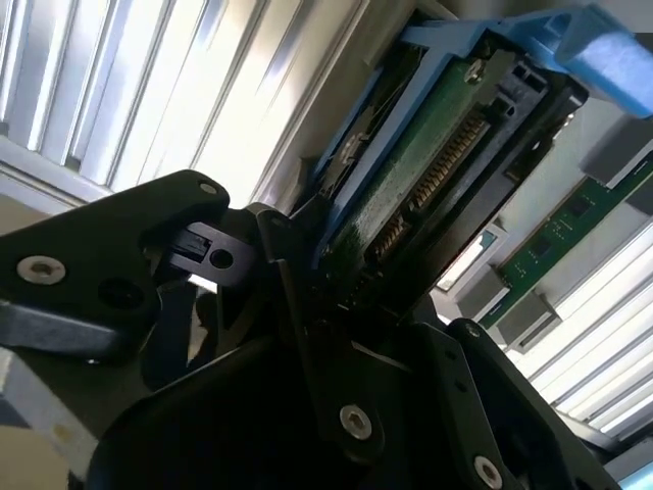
[INFO] extra camera distance the spot at (x=597, y=235) compared to the spot at (x=76, y=25): 2 in.
[INFO] extra camera distance the spot at (x=275, y=32) compared to the spot at (x=139, y=195): 4 in.
[INFO] extra camera distance the spot at (x=290, y=187) compared to the spot at (x=145, y=186): 6 in.
[INFO] camera range to the spot at (x=351, y=157): 6 in.
[INFO] measured distance the spot at (x=597, y=235) to the spot at (x=275, y=32): 9 in.
[INFO] spatial distance the spot at (x=351, y=157) to the spot at (x=76, y=25): 6 in.
